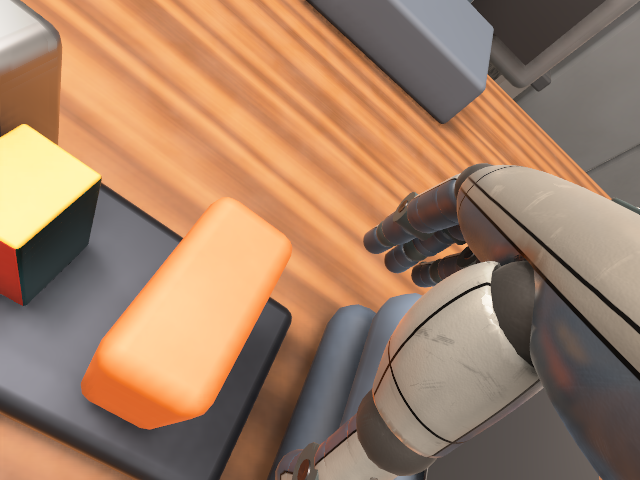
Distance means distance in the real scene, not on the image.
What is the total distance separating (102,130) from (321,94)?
274 mm

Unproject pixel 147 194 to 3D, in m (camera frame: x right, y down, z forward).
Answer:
(-0.139, -0.037, 0.310)

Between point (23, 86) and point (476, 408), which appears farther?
point (23, 86)

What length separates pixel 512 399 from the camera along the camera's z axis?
7.7cm

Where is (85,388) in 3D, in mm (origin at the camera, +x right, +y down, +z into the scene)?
(-112, 71, 185)

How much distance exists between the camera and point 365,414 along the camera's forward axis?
100 mm

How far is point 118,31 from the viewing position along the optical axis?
363mm

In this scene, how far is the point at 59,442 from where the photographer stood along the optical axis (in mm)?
210

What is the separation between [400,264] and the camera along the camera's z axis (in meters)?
0.203

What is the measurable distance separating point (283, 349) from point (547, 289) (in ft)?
0.887

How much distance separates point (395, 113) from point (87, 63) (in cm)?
39.9

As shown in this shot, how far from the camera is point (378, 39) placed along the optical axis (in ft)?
1.874

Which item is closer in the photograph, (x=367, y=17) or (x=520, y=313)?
(x=520, y=313)

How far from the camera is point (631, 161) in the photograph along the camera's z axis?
5.262 ft

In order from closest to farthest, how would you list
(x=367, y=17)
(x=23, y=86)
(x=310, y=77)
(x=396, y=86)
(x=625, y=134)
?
(x=23, y=86) → (x=310, y=77) → (x=367, y=17) → (x=396, y=86) → (x=625, y=134)

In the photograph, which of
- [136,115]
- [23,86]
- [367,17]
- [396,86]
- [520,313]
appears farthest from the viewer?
[396,86]

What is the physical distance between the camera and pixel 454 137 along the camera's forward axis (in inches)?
25.48

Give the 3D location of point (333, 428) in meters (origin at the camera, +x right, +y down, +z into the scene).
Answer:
(0.009, 0.126, 0.258)

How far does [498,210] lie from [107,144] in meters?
0.312

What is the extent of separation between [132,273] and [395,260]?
0.168 m

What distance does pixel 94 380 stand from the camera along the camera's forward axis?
6.29 inches

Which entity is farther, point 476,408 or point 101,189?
point 101,189

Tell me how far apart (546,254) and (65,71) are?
0.378 meters
